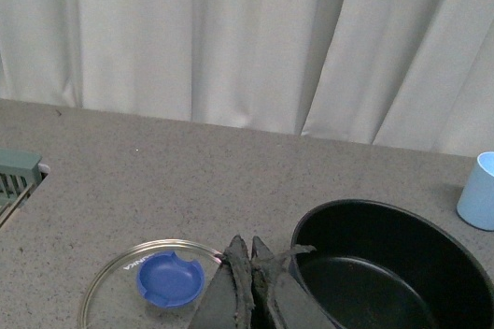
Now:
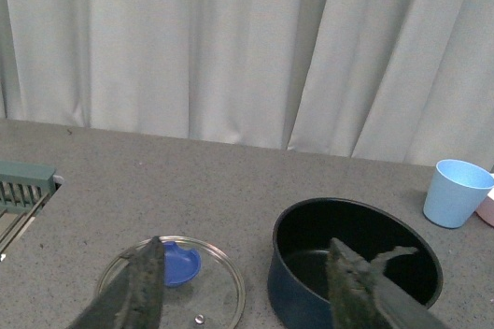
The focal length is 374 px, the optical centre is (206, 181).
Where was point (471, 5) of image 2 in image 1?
out of view
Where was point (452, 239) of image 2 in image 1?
[491, 244]
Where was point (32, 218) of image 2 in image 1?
[16, 210]
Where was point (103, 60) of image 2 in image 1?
[94, 31]
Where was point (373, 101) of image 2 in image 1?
[401, 82]
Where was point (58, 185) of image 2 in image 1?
[44, 175]
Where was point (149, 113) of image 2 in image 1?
[148, 93]
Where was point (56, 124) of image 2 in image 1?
[45, 104]
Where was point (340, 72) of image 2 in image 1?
[366, 48]
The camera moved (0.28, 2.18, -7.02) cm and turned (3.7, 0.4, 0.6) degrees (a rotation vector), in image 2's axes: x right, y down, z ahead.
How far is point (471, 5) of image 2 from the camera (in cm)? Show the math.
Match in image 1: out of view, so can't triangulate
Depth ~ 56.5 cm
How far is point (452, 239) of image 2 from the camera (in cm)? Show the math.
Match in image 1: (491, 244)
Lens distortion: small
Without the rotation = (491, 244) rotated by (-3.7, -0.4, -0.6) degrees = (491, 266)
Shift in x = 491 - 452 = 39 px
Pixels from centre = 491 - 206 = 285 px
Depth = (focal length * move right - pixels from centre * move ahead) / shift = (374 * 0.28 - 285 * (-7.02)) / 39 = (104.72 - (-2000.7)) / 39 = 2105.42 / 39 = 54.0 cm
